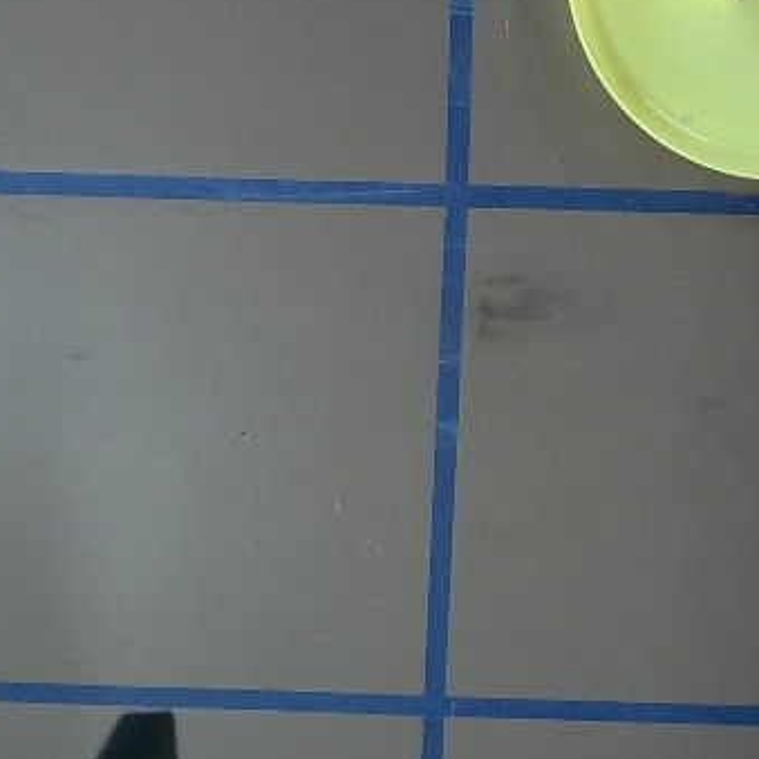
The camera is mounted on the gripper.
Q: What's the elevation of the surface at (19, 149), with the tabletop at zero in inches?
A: approximately 0.0 in
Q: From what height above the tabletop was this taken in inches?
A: approximately 17.9 in
